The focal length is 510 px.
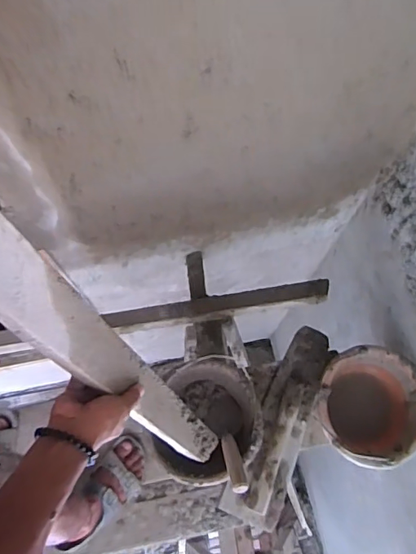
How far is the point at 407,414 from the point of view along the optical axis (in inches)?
47.12

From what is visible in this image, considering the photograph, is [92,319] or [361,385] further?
[361,385]

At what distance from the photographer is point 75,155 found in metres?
0.865

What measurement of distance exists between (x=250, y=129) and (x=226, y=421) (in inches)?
26.10

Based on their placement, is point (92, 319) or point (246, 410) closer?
point (92, 319)

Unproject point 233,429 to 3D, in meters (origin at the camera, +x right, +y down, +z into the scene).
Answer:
(0.059, 0.351, 1.169)

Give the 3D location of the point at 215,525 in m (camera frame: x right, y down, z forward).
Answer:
(0.019, 0.585, 1.204)

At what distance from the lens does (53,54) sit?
0.650 metres

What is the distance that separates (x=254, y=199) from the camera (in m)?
1.186

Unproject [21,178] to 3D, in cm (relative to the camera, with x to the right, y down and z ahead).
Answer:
(-31.8, -17.0, 88.5)

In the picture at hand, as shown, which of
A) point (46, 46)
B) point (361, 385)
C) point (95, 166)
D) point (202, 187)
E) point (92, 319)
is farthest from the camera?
point (361, 385)

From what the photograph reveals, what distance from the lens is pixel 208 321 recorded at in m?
1.398

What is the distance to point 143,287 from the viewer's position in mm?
1657

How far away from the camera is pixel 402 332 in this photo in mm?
1285

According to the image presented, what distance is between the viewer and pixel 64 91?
715mm

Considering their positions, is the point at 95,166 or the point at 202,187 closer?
the point at 95,166

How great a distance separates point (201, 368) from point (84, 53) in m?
0.709

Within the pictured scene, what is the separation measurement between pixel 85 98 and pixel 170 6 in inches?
7.68

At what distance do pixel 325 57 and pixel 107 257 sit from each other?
801 millimetres

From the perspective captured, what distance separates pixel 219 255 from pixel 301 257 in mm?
319

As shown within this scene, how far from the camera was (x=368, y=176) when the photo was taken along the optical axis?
47.54 inches

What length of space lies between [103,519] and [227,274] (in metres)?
0.876

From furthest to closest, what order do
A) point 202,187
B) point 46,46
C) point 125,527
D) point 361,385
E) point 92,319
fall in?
point 361,385, point 125,527, point 202,187, point 46,46, point 92,319
